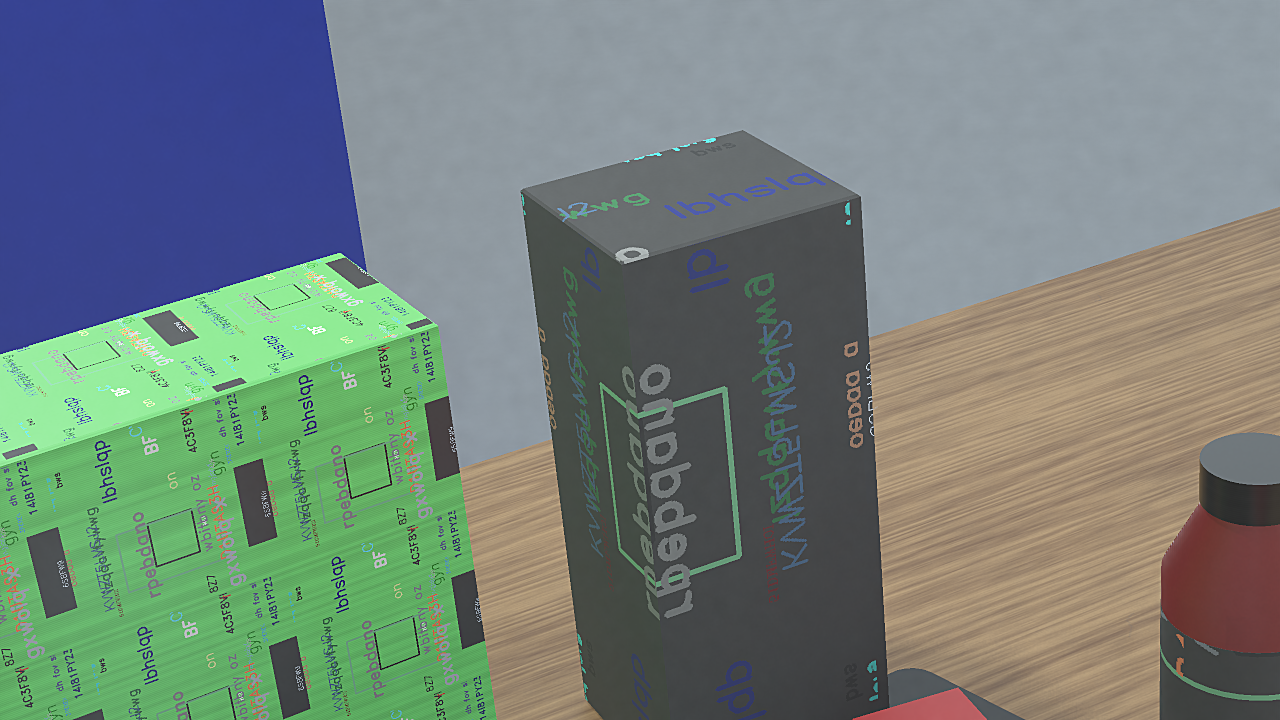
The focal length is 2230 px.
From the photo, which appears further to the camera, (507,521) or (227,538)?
(507,521)

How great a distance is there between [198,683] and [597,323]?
0.522ft

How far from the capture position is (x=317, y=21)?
2095 millimetres

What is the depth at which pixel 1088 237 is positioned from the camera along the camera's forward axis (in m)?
2.742

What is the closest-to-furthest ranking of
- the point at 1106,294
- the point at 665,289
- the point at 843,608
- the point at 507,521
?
1. the point at 665,289
2. the point at 843,608
3. the point at 507,521
4. the point at 1106,294

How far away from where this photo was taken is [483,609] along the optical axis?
806 millimetres

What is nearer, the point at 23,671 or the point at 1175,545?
the point at 23,671

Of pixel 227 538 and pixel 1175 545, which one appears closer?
pixel 227 538

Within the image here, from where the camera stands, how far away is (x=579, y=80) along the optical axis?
3.468 m

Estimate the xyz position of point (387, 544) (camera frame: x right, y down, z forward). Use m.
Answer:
(-0.064, 0.047, 0.566)

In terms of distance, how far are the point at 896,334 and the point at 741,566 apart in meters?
0.330

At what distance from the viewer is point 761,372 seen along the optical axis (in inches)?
25.36

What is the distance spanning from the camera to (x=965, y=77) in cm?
331.1

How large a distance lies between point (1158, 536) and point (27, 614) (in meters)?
0.437

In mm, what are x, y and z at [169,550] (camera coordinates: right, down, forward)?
(-113, 46, 535)

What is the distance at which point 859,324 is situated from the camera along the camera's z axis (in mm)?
654

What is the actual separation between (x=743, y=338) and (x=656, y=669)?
10.9cm

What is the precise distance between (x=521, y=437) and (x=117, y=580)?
6.162 feet

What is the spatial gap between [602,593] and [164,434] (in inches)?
8.31

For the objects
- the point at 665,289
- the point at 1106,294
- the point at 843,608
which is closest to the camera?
the point at 665,289

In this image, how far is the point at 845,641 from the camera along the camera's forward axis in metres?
0.696

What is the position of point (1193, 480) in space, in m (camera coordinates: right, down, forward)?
(0.209, 0.045, 0.841)

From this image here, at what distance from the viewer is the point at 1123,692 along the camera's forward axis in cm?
72.3
